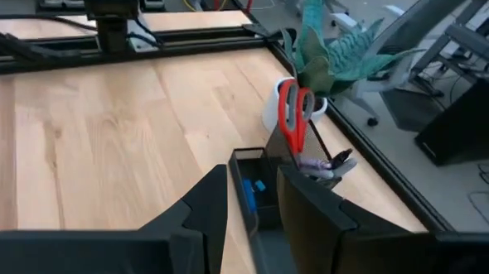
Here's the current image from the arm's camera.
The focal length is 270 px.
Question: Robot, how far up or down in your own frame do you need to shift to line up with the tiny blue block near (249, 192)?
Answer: 165 mm down in the wrist view.

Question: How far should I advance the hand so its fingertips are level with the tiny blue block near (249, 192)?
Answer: About 234 mm, forward only.

